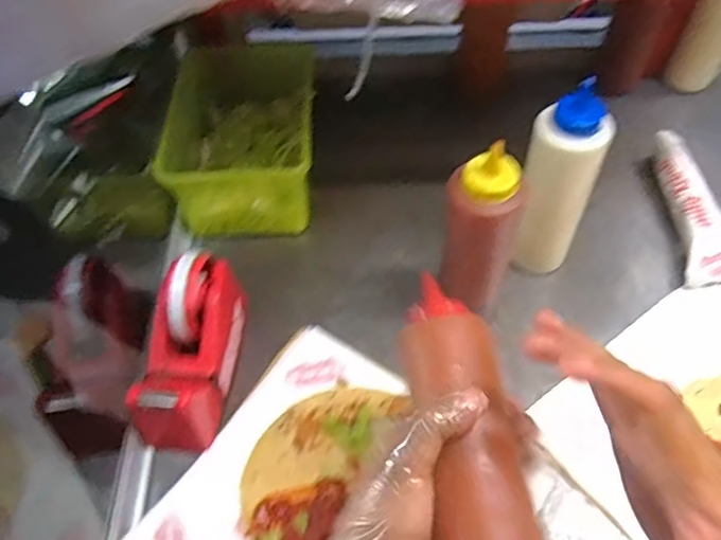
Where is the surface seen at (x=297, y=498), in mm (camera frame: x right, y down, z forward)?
(-51, 186, 497)

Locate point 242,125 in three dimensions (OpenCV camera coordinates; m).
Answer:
(-0.140, -0.171, 0.721)

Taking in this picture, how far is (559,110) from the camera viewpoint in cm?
49.7

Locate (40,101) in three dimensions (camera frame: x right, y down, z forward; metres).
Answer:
(-0.643, -0.340, 1.226)

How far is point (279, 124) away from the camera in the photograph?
0.718 m

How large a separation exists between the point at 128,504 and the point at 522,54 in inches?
27.50

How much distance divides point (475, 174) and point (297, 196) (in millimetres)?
237

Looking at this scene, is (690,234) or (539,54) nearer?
(690,234)

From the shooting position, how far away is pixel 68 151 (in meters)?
1.472

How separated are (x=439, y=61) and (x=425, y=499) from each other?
64.5 centimetres

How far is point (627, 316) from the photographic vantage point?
613 millimetres

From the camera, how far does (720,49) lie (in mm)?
774

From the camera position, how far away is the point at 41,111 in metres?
1.244

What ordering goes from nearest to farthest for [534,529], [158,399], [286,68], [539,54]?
[534,529], [158,399], [286,68], [539,54]

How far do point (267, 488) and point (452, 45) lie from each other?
57.2 centimetres

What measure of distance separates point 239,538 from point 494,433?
0.249m

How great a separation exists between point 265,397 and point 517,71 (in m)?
0.553

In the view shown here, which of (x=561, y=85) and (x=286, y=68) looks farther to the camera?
(x=561, y=85)

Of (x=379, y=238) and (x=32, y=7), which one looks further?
(x=32, y=7)

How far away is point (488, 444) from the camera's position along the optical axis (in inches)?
13.59

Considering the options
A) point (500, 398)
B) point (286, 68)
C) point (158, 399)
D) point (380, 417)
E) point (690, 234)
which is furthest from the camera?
point (286, 68)

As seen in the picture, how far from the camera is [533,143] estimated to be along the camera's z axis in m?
0.518

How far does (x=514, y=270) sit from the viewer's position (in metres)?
0.637
